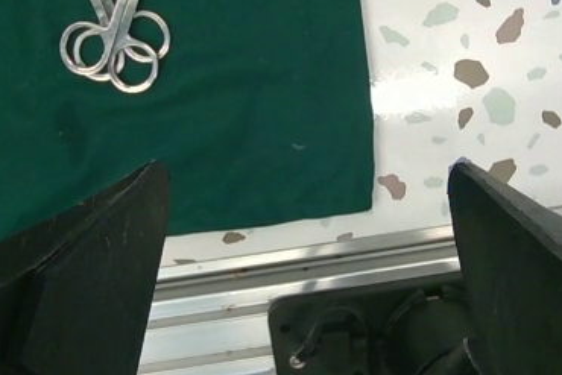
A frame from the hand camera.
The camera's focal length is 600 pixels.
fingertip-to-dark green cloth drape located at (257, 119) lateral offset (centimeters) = 3 to the left
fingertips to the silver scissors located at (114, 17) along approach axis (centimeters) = 16
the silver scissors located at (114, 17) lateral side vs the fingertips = left
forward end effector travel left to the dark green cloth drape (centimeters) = 13
